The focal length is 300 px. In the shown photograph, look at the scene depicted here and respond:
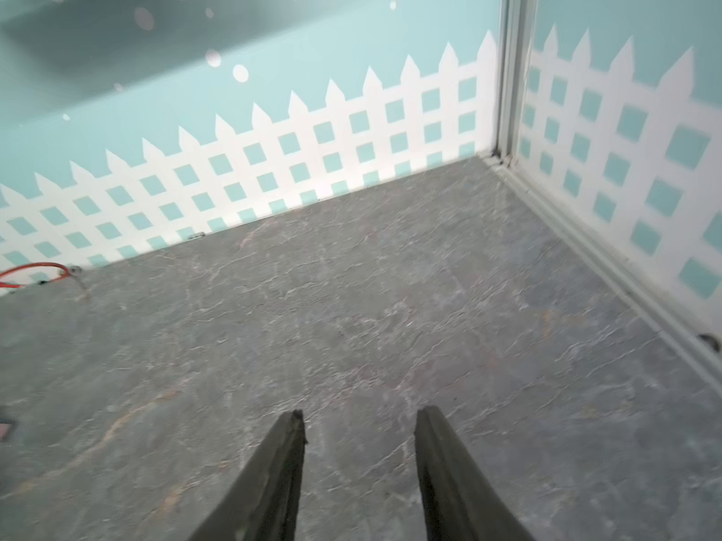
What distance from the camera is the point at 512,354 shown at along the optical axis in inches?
10.81

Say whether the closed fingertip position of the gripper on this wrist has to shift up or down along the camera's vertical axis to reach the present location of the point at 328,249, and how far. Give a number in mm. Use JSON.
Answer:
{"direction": "up", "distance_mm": 77}

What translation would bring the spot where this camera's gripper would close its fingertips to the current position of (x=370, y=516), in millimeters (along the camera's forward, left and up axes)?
(121, -6, -114)

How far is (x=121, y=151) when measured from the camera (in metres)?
0.479

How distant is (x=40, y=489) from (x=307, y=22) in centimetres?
57.6

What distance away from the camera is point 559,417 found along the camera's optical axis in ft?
0.768

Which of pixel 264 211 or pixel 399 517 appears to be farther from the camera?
pixel 264 211

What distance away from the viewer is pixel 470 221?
0.413 metres

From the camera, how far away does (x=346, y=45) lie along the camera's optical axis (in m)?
0.438

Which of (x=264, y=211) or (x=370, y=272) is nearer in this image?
(x=370, y=272)

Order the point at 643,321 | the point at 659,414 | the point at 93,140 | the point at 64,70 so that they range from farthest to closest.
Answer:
the point at 93,140 > the point at 64,70 > the point at 643,321 > the point at 659,414

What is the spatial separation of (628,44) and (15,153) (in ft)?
2.705

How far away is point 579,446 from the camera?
0.720 feet

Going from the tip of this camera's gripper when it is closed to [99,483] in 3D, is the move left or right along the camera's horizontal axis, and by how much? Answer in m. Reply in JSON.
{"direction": "left", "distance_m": 0.236}

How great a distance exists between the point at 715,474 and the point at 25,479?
55.9 centimetres

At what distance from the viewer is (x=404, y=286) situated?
0.357 m

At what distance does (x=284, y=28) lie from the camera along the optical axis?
416 millimetres

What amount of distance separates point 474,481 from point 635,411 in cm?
24.2

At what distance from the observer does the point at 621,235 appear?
37.6 centimetres

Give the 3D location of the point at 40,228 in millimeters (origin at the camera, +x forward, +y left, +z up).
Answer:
(532, 570, 70)

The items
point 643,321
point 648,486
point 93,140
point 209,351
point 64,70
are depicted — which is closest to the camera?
point 648,486

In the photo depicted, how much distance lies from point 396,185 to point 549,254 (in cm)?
26.1

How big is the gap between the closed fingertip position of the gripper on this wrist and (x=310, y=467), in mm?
186

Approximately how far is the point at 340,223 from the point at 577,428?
363 mm

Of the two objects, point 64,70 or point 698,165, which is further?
point 64,70

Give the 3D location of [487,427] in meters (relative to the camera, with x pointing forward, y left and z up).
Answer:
(0.240, -0.098, -0.114)

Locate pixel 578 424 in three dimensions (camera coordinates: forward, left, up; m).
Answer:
(0.228, -0.161, -0.106)
